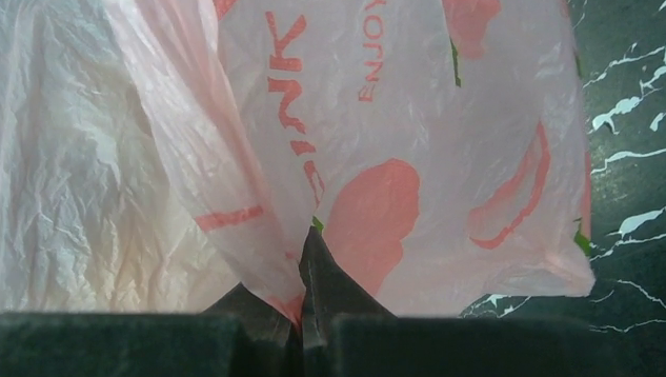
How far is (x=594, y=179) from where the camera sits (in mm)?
304

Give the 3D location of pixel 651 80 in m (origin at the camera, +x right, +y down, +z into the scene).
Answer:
(0.192, -0.065, 0.283)

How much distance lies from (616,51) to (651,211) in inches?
4.07

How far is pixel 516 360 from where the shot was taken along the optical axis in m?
0.034

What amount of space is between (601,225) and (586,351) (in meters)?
0.319

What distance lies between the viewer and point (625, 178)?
0.984 feet

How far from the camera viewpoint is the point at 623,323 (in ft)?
1.051

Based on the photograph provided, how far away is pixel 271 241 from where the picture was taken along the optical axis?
10.8cm

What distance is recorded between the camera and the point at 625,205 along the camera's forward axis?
0.996ft

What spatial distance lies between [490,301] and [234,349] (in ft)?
1.117

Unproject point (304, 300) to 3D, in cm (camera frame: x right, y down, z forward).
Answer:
(-0.6, 2.1, 8.8)

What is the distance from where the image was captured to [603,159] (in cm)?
30.1

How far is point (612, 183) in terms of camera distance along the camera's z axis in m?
0.303

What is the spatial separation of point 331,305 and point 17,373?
58 millimetres

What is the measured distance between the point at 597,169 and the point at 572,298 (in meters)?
0.092

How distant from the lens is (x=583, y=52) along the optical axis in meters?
0.291

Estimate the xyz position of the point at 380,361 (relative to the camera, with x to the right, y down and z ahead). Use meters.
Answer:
(0.003, 0.012, 0.033)

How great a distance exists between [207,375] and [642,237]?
343 millimetres
